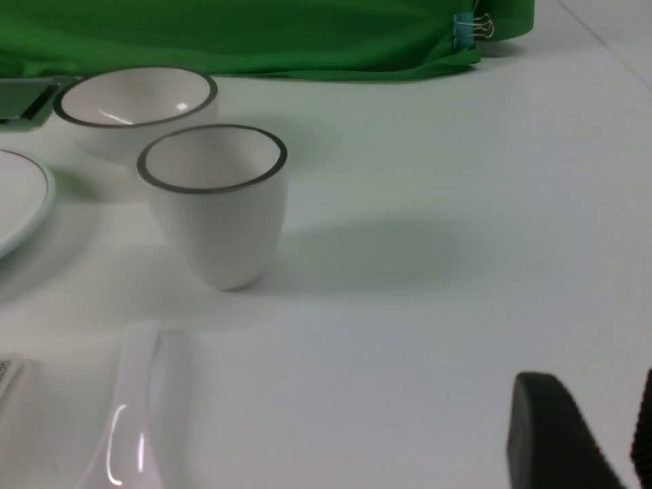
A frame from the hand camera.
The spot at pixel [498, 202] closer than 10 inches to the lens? no
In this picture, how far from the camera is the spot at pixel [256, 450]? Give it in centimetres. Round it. Around 28 centimetres.
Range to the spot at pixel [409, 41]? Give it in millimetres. Depth: 624 millimetres.
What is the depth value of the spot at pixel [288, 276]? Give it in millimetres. Maybe 382 millimetres.
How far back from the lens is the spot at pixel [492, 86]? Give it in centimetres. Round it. I'd estimate 62 centimetres.
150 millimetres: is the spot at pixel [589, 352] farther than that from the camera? yes
